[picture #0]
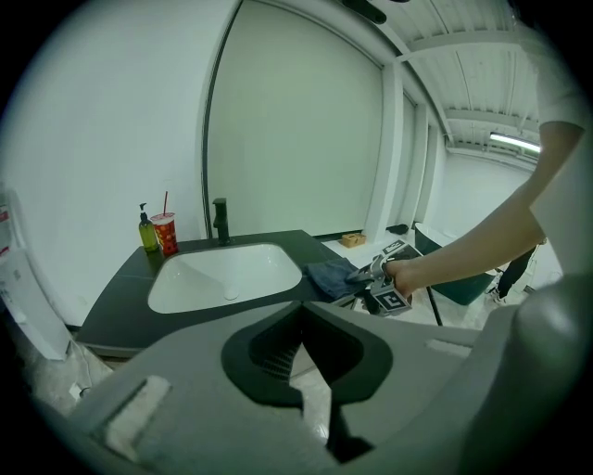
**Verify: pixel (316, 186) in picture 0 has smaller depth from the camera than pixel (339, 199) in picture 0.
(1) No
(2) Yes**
2

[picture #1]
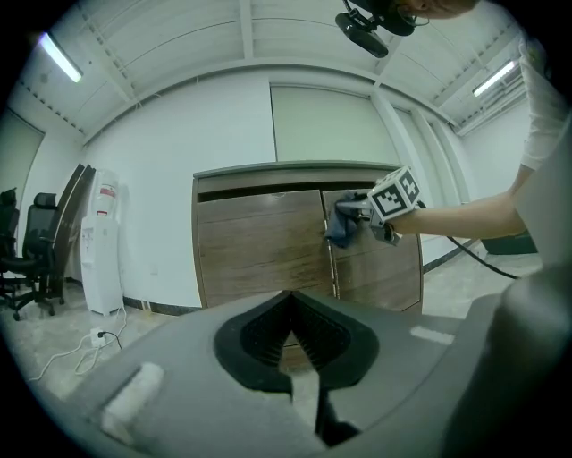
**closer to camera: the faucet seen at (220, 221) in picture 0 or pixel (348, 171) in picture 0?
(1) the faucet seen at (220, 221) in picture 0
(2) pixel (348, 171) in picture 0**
1

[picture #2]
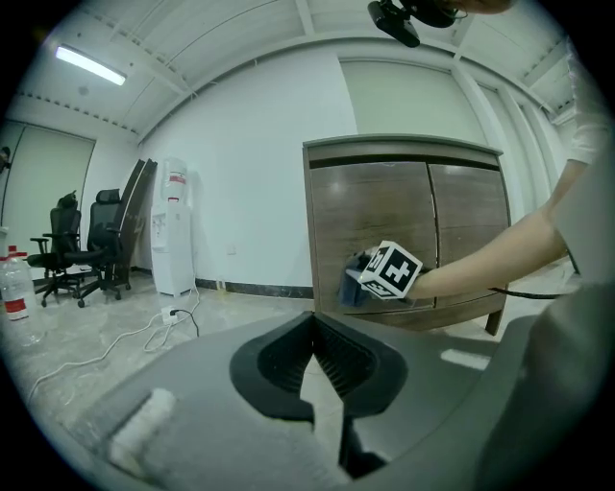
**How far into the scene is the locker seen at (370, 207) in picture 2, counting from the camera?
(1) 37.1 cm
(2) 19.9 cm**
1

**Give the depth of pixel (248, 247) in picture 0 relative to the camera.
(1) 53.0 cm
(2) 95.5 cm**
1

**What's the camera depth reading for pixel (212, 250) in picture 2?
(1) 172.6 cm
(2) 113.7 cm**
2

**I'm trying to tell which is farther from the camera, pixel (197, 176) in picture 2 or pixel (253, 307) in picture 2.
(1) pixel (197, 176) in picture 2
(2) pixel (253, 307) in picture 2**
1

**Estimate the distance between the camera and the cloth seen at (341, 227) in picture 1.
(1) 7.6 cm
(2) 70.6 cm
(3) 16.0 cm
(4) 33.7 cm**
4

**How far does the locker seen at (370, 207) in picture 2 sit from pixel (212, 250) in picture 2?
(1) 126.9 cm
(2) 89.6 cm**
1

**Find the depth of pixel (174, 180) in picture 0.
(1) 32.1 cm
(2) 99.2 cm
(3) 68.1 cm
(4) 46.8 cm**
4

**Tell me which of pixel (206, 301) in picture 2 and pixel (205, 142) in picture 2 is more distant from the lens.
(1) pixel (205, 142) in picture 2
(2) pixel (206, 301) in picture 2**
1

